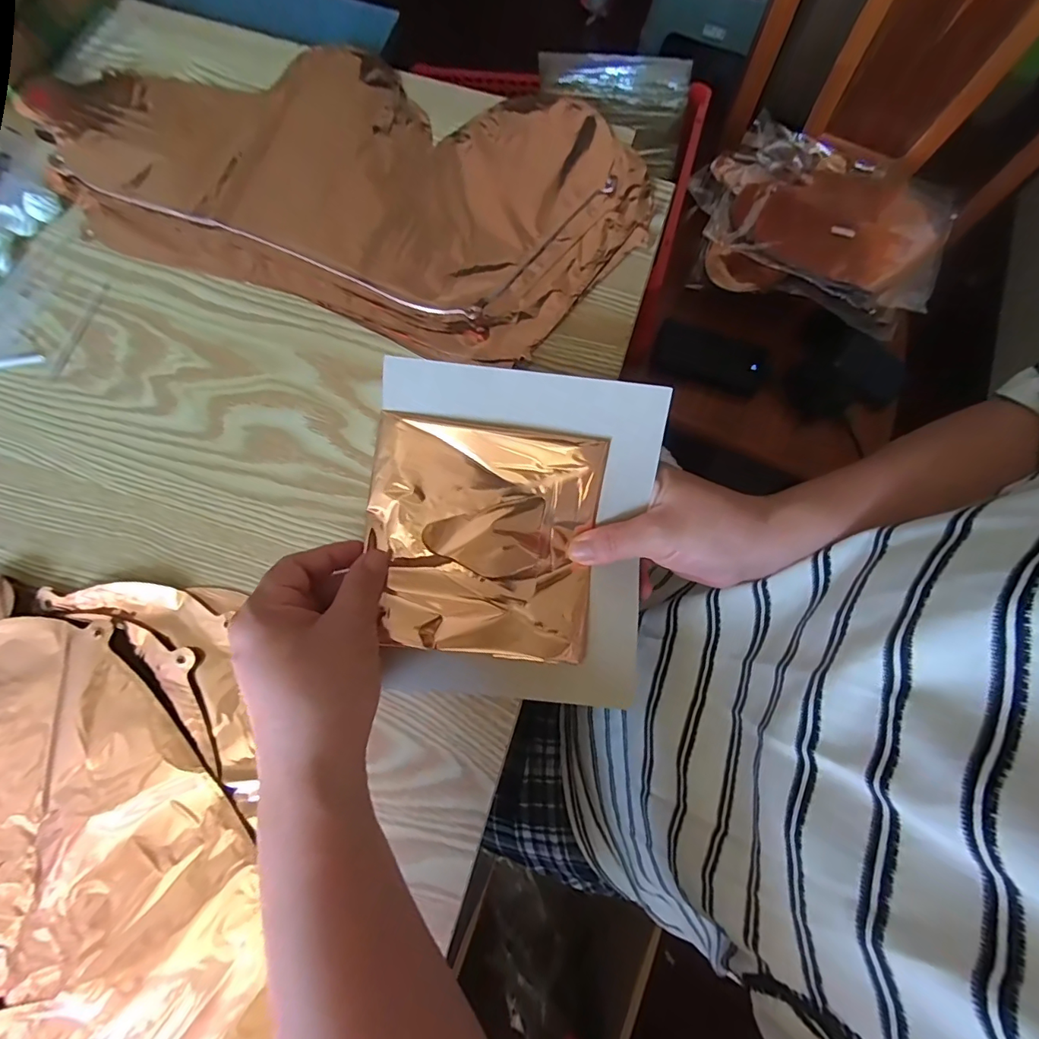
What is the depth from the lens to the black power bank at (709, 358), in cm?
69.4
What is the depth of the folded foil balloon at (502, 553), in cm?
29.0
